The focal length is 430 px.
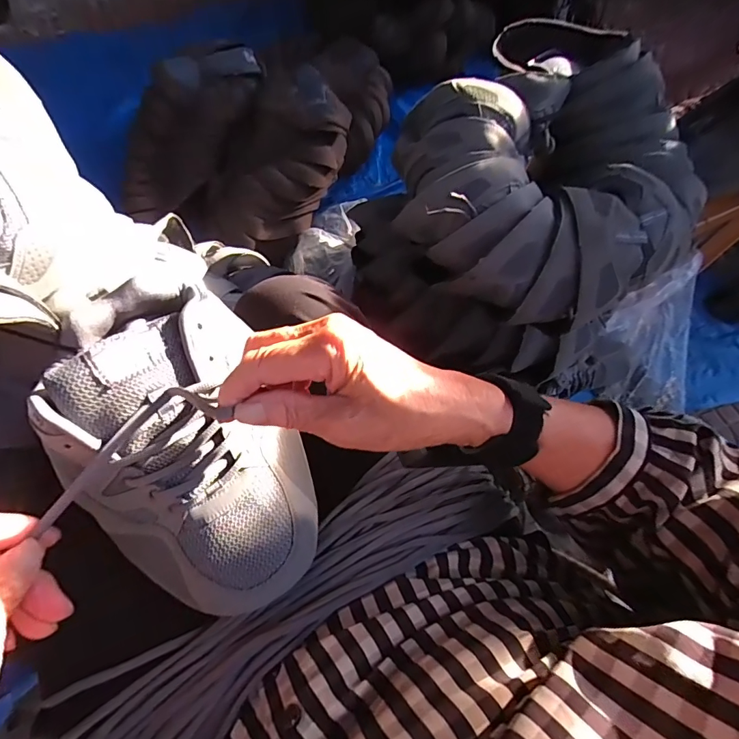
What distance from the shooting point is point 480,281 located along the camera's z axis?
0.47 m

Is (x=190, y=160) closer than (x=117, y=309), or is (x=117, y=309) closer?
(x=117, y=309)

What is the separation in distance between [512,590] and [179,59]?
38.66 inches

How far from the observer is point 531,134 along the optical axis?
0.53 m

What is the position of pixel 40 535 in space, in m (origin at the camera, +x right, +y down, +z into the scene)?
(-0.175, 0.088, 0.231)

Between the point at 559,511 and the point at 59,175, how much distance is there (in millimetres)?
457

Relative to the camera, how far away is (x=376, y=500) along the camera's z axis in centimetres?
34.6

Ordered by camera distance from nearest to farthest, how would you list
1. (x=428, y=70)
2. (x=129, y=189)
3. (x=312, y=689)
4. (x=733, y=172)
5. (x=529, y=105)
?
(x=312, y=689) → (x=529, y=105) → (x=733, y=172) → (x=129, y=189) → (x=428, y=70)

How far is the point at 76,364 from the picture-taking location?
0.25 m

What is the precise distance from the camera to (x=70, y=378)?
247 mm

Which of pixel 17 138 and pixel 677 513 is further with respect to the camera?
pixel 17 138

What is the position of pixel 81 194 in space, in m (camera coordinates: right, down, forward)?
(-0.243, -0.148, 0.367)

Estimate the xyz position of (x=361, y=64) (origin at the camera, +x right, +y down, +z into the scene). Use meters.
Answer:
(-0.015, -0.590, 0.841)

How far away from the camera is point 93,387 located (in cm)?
25.1

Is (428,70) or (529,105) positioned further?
(428,70)

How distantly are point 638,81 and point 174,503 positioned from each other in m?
0.68

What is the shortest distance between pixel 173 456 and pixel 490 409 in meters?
0.20

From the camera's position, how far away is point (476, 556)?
1.071 feet

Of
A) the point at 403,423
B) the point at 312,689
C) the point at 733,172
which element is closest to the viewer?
the point at 403,423

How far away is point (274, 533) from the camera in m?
0.29

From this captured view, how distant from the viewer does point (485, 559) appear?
32.7 centimetres

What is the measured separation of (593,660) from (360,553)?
15.7 centimetres

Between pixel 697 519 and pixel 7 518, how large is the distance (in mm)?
377
